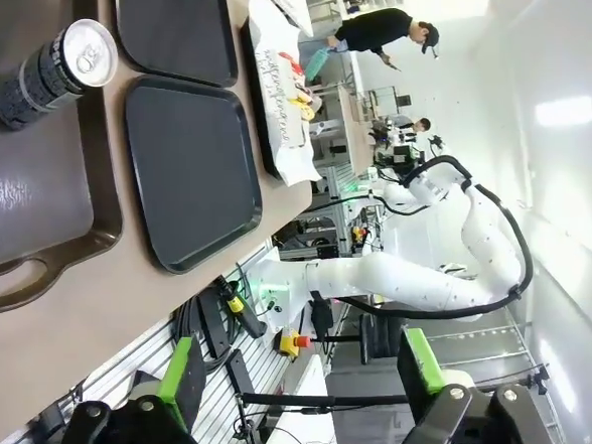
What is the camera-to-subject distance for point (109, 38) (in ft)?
0.724

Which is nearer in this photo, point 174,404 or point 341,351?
point 174,404

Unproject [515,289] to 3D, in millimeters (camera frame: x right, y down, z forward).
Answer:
(587, 176, 836)

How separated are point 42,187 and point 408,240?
3.125m

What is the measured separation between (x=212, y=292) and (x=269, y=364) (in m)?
0.389

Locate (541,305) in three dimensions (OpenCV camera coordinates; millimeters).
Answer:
(2785, 927, 3402)

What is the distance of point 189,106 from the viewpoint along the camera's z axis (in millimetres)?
528

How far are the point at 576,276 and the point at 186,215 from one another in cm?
361.2

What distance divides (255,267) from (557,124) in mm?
3531

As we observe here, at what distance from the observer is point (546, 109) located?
121.81 inches

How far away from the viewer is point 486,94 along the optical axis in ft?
13.420

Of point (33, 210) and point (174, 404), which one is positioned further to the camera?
point (33, 210)

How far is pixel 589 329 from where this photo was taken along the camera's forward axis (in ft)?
7.850

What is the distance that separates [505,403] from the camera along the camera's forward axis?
0.259 feet

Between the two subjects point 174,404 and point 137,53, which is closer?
point 174,404

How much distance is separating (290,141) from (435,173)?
1.774 ft

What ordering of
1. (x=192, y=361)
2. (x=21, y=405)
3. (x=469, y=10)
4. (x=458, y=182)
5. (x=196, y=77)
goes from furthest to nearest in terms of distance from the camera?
(x=469, y=10) > (x=458, y=182) > (x=196, y=77) > (x=21, y=405) > (x=192, y=361)

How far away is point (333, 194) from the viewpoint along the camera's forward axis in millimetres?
2963

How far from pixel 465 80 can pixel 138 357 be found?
15.938ft

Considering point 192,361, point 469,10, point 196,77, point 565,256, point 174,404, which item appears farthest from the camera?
point 469,10

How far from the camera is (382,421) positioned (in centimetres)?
265.7

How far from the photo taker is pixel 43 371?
24.9cm

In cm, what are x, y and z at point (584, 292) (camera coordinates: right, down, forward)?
(263.4, 61.8, 253.7)
